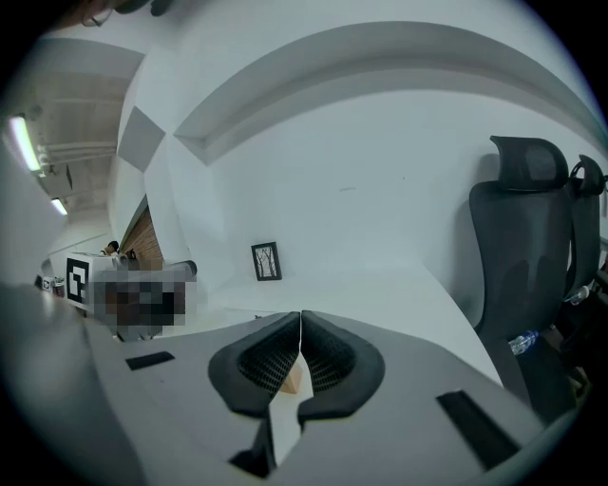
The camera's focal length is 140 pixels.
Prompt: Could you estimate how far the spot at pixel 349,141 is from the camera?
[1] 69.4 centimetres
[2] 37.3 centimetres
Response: [2]

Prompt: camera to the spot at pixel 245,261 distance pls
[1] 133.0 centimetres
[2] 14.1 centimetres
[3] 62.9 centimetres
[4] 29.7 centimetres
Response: [3]

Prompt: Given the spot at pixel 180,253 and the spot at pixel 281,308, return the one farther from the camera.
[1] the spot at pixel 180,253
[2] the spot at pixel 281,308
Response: [1]

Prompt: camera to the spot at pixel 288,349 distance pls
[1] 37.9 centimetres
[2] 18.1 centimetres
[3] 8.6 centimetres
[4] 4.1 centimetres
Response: [3]

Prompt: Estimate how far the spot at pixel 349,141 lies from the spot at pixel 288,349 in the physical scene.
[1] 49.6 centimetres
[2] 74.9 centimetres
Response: [1]

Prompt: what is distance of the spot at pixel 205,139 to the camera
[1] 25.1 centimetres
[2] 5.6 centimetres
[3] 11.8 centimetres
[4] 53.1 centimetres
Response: [4]

